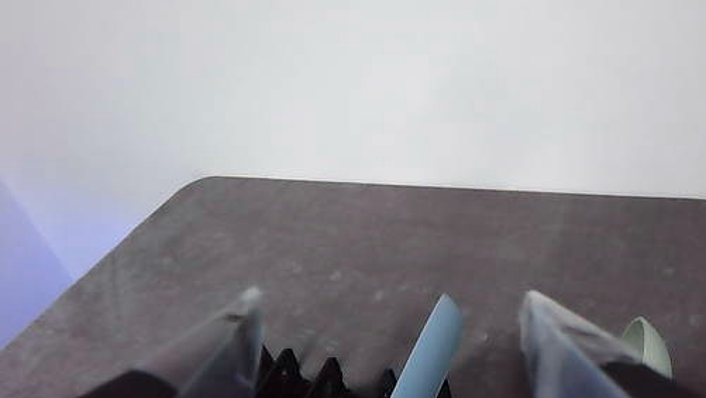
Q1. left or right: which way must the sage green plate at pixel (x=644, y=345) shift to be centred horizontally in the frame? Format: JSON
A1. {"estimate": "left"}

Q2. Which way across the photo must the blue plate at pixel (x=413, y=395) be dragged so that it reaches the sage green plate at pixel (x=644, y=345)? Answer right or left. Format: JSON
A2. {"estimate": "right"}

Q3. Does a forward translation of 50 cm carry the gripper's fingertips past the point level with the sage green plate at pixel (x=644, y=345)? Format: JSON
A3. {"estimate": true}

